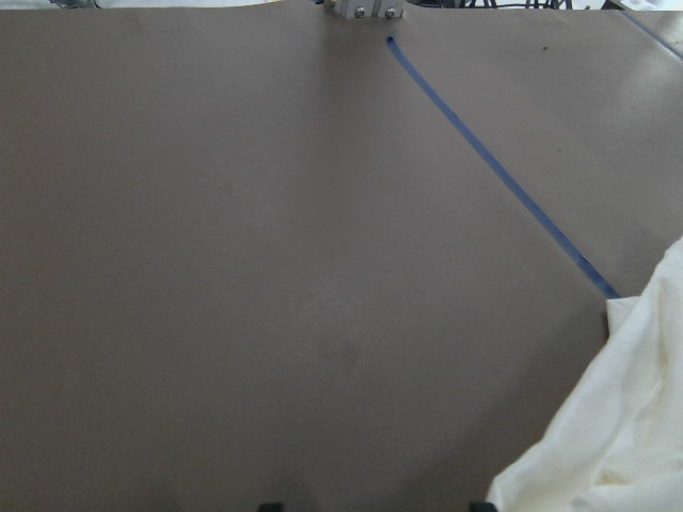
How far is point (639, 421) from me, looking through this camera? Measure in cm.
From where the picture was taken, point (639, 421) is about 24.7 cm away.
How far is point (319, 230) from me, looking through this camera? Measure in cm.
From where the picture was taken, point (319, 230) is about 28.4 cm away.
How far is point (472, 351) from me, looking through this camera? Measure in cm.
From where the picture was taken, point (472, 351) is about 25.9 cm away.
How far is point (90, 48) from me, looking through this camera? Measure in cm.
From where the picture was taken, point (90, 48) is about 33.4 cm away.
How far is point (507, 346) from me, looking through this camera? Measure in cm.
From where the picture was taken, point (507, 346) is about 26.6 cm away.
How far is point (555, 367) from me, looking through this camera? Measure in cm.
From where the picture was taken, point (555, 367) is about 26.6 cm away.
